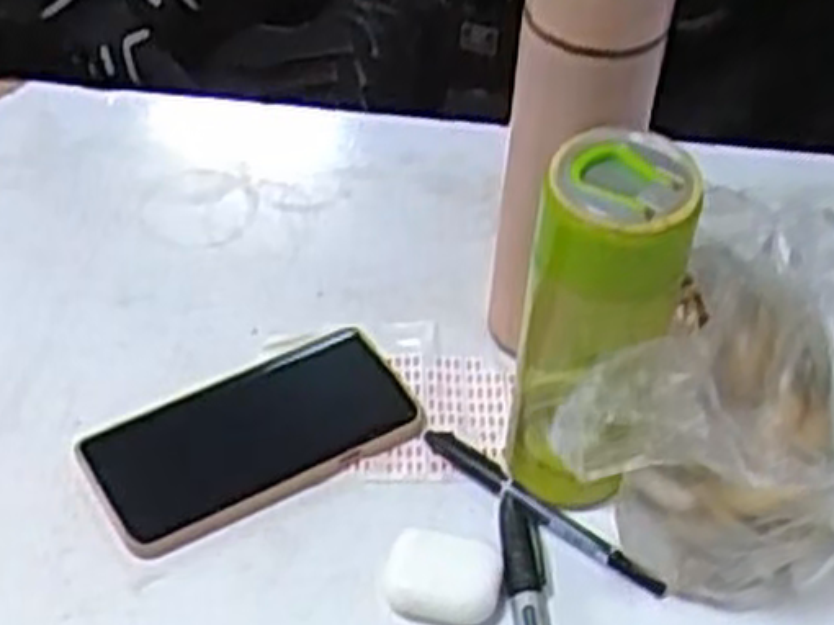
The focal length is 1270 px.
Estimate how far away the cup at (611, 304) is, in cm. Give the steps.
Edges: (640, 132), (548, 502)
True size parallel to the image plane ~ 17.4 cm
Size in the image = sqrt((640 - 548)**2 + (502 - 132)**2) = 381 px
Distance = focal length * true size / size in the image = 1270 * 17.4 / 381 = 58.0 cm
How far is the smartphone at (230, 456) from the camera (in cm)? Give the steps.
Edges: (104, 509), (399, 374)
True size parallel to the image plane ~ 16.5 cm
Size in the image = sqrt((399 - 104)**2 + (509 - 374)**2) = 324 px
Distance = focal length * true size / size in the image = 1270 * 16.5 / 324 = 64.7 cm
